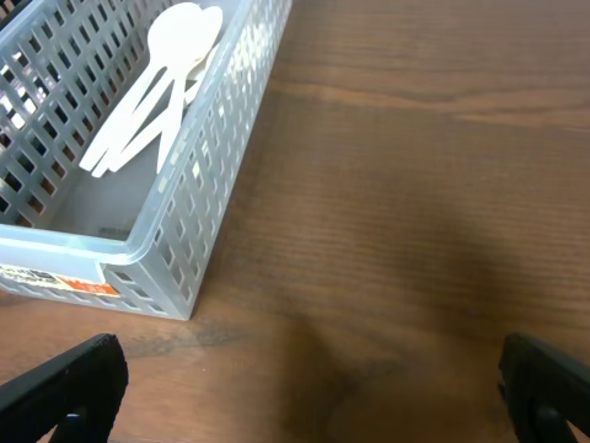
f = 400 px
Depth reading at pixel <31, 350> in meters?
Its depth is about 0.201 metres.
Depth reading at pixel <80, 302> in meters?
Its depth is about 0.207 metres.
Depth reading at pixel <516, 331> in meters?
Its depth is about 0.197 metres.
Depth reading at pixel <289, 132> in meters?
Its depth is about 0.281 metres.
